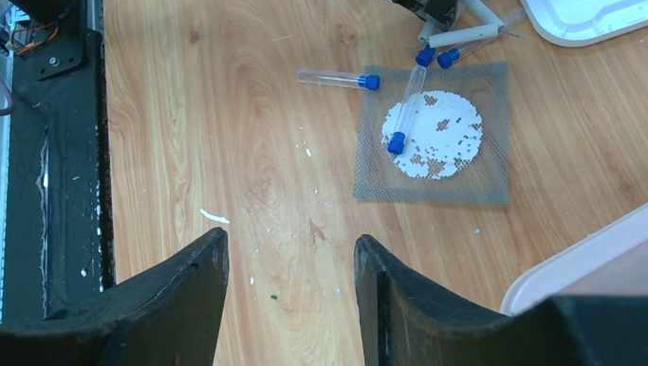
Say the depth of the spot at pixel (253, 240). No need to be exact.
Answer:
0.36 m
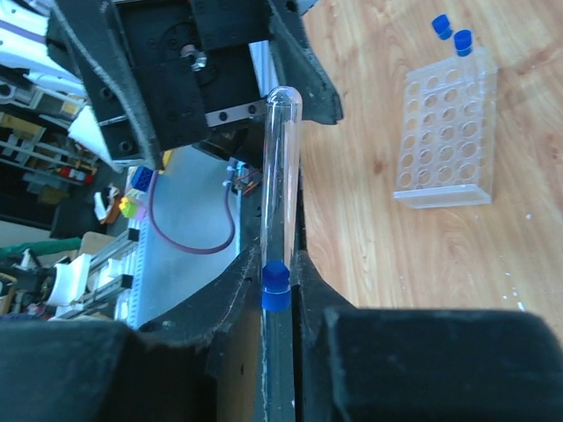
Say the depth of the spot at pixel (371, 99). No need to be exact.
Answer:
0.45 m
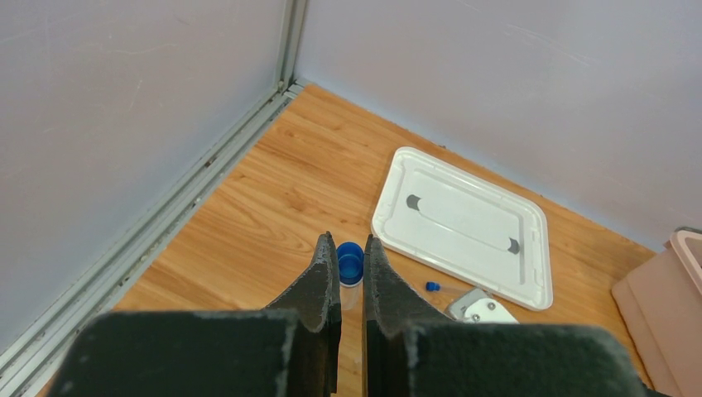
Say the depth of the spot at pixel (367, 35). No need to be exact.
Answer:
0.62 m
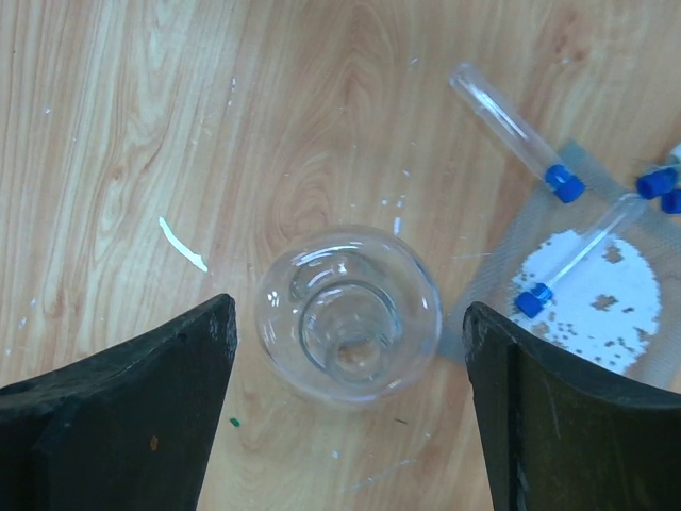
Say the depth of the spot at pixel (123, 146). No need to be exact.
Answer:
0.22 m
